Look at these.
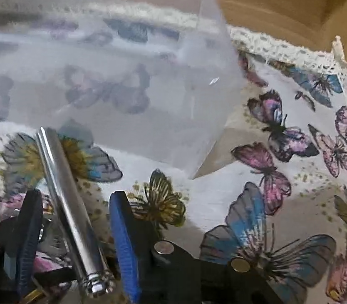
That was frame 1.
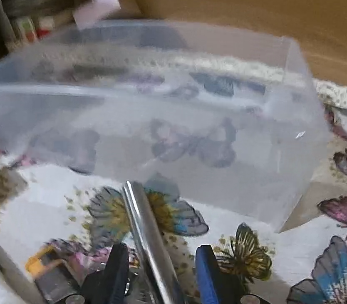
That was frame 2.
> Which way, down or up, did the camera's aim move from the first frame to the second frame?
Up
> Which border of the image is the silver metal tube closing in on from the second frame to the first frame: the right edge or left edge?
Left edge
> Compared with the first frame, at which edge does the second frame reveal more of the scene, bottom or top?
Top
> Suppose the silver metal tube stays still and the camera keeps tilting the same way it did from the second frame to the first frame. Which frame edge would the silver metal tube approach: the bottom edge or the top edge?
The top edge
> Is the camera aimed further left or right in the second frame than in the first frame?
Left
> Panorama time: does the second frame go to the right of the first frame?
No
